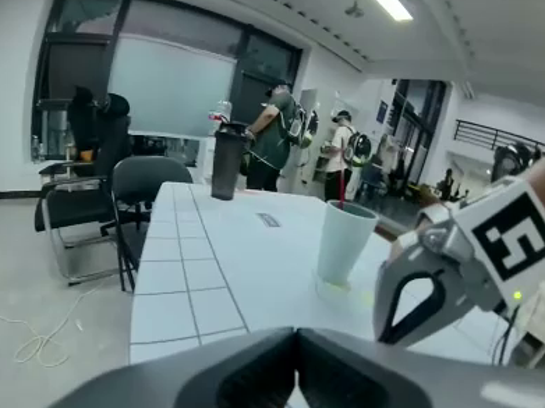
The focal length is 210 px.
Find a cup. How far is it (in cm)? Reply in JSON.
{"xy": [346, 242], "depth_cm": 31.4}
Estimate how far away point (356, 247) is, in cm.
31.8
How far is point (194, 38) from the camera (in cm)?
211.6
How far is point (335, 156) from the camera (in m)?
3.141
